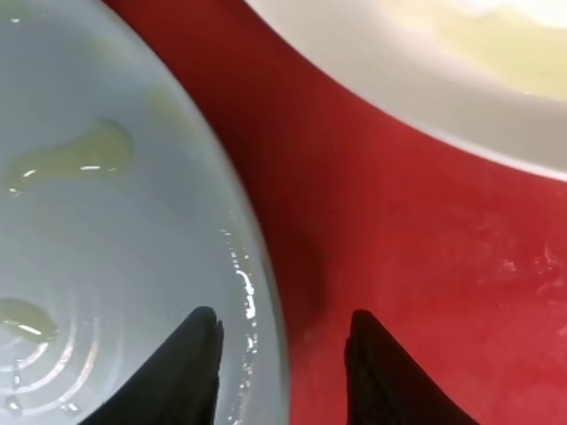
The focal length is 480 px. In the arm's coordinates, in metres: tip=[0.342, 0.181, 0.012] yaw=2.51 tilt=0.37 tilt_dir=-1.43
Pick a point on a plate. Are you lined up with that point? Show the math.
Plate: pixel (31, 226)
Going straight down, the gripper lands at: (298, 294)
Error right in the picture ≈ -0.064 m
Error up in the picture ≈ 0.014 m
Picture right, in the arm's axes = (cos(yaw), sin(yaw)) = (cos(2.51), sin(2.51)) = (-0.807, 0.590)
Picture up, in the arm's axes = (-sin(yaw), cos(yaw)) = (-0.590, -0.807)
Move = error right × picture right + error up × picture up = -0.064 × (-0.807, 0.590) + 0.014 × (-0.590, -0.807) = (0.043, -0.049) m
Goal = tip + move = (0.342, 0.181) + (0.043, -0.049) = (0.385, 0.132) m
Distance to move = √(0.043² + (-0.049)²) = 0.065 m
Lined up (within 0.02 m)? 0.065 ≥ 0.02, so no
